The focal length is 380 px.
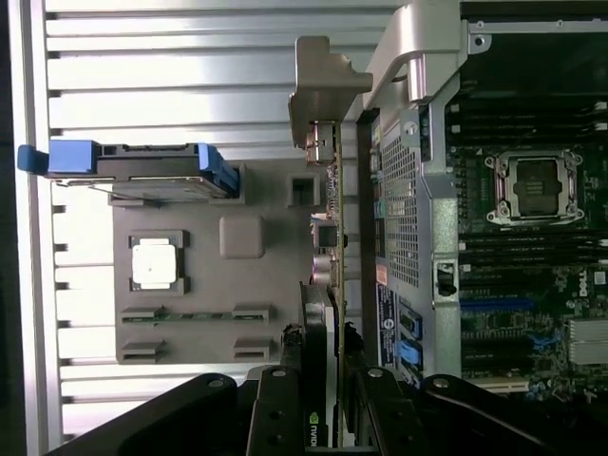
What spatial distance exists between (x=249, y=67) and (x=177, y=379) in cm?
33.8

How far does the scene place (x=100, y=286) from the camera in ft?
1.287

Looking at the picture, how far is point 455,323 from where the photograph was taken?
0.227 metres

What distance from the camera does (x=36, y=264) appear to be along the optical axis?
15.40 inches

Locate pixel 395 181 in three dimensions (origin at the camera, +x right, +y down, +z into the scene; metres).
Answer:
(0.075, -0.041, 0.303)

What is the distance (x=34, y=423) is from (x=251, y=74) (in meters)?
0.434

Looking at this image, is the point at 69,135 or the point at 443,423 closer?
the point at 443,423

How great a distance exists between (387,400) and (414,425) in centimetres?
1.2

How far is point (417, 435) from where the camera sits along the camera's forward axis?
0.248 ft

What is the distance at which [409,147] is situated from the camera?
0.242m

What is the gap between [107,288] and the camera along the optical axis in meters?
0.392

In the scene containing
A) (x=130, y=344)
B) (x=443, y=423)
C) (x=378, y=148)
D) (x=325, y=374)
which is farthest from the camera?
(x=130, y=344)

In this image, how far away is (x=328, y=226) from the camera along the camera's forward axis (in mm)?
147

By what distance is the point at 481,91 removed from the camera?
0.361 m

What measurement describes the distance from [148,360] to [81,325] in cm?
9.3

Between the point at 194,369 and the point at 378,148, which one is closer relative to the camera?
the point at 378,148

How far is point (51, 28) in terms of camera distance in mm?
390

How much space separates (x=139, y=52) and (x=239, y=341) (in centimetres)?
32.1

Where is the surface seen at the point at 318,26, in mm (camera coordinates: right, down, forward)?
(16, -217, 391)

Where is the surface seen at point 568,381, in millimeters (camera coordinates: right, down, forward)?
(274, 154, 382)

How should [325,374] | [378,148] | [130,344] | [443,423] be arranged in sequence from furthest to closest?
1. [130,344]
2. [378,148]
3. [325,374]
4. [443,423]

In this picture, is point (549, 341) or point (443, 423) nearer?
point (443, 423)

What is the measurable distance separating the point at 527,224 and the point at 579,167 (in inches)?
3.22
